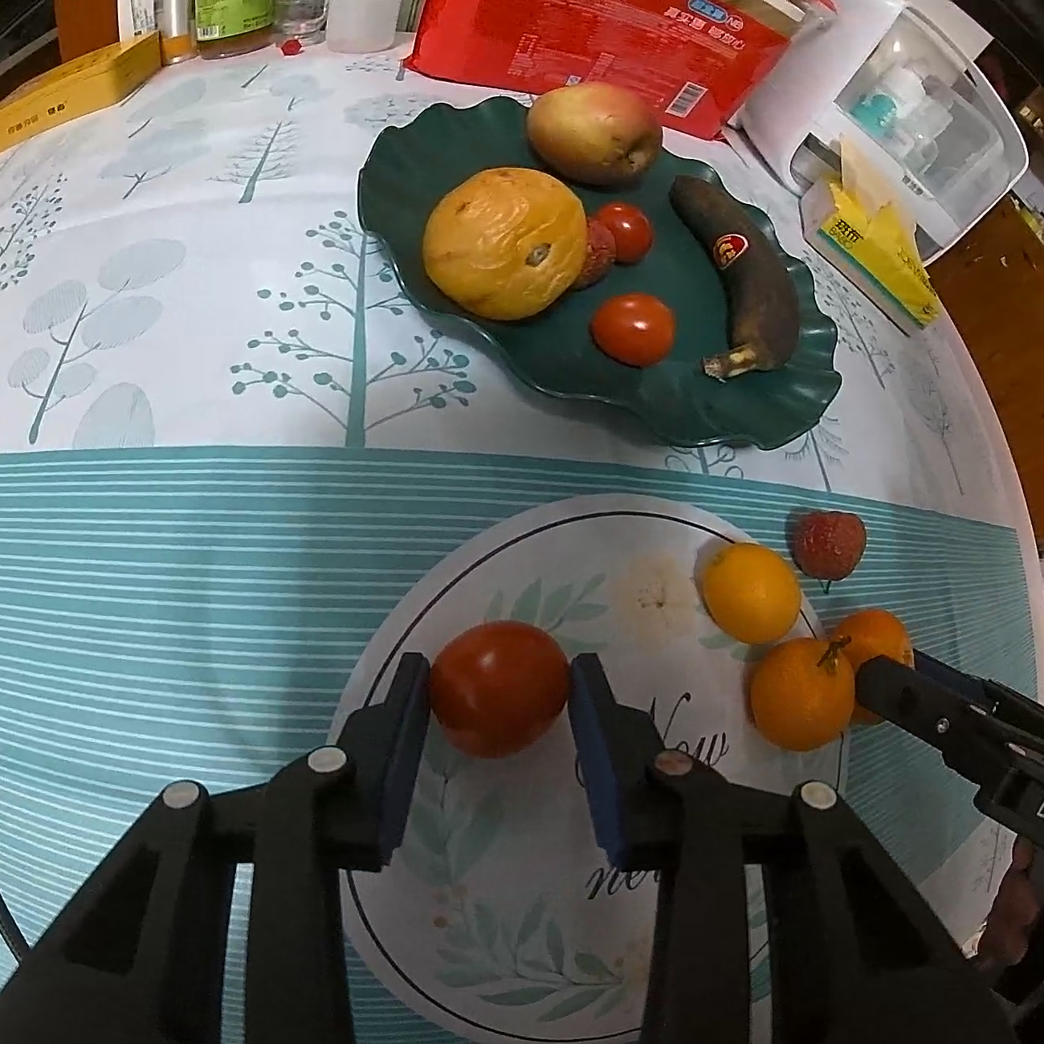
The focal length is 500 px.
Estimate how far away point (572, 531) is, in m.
0.157
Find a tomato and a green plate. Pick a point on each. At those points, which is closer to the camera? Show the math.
Tomato: pixel (499, 687), depth ≈ 10.7 cm
Green plate: pixel (776, 418), depth ≈ 17.1 cm
Comparison: 10.7 < 17.1
Closer to the camera: tomato
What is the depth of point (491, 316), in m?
0.150
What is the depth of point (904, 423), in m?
0.243
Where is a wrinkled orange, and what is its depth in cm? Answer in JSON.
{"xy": [505, 243], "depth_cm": 12.7}
